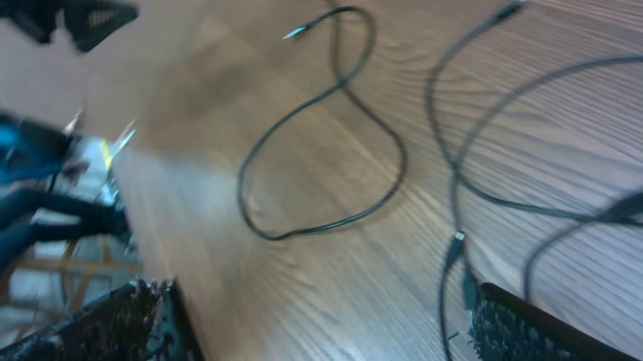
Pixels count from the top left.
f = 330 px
camera range to the surface at (612, 164) ... 25 centimetres.
the surface at (545, 73)–the surface at (49, 178) distance ... 406 centimetres.
viewer distance to the surface at (453, 239) ... 31 centimetres.
